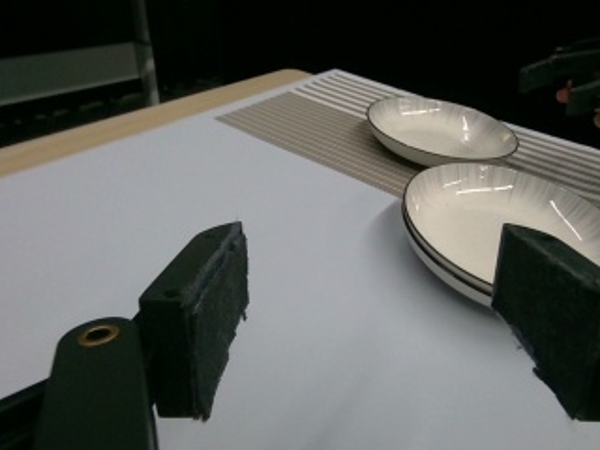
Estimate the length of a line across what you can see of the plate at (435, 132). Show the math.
Physical span ≈ 17.3 cm
Opposite edges: (368, 121), (516, 148)
Apparent span = √((516 - 368)² + (148 - 121)²) = 150 px
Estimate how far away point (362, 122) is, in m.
0.539
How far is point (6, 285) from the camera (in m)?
0.256
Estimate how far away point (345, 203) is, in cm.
38.3
